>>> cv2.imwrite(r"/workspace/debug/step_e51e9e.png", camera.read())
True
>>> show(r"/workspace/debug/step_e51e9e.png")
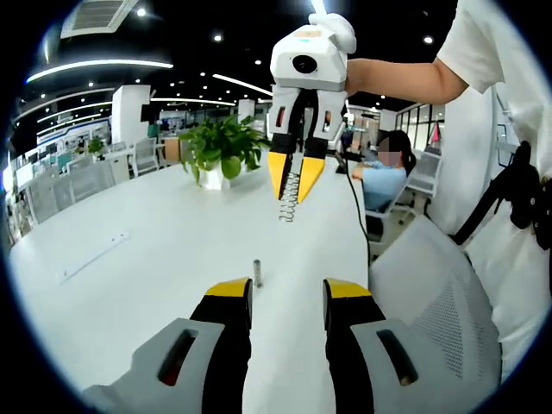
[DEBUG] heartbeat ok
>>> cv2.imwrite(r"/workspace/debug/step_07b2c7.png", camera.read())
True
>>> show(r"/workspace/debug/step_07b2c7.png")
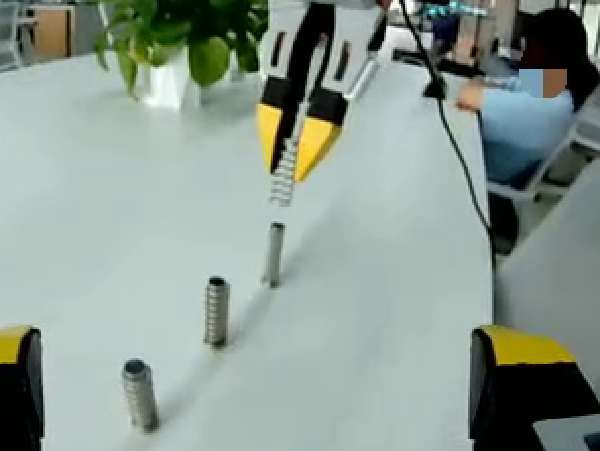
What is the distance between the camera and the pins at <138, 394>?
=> 19.3 cm
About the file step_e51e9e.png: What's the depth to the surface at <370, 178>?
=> 95.9 cm
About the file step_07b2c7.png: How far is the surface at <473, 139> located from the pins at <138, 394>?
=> 83.2 cm
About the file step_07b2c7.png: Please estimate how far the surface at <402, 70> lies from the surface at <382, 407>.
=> 148.5 cm
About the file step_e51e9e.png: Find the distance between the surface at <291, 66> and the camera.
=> 13.7 cm
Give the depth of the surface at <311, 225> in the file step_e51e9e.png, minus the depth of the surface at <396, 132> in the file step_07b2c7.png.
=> -27.1 cm
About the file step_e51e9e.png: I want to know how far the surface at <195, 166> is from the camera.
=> 66.4 cm
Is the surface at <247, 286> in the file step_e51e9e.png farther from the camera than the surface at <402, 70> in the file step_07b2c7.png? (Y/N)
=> N
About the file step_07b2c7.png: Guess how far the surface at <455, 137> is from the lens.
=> 82.6 cm
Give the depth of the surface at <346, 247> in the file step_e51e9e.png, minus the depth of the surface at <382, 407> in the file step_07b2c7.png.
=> 16.1 cm
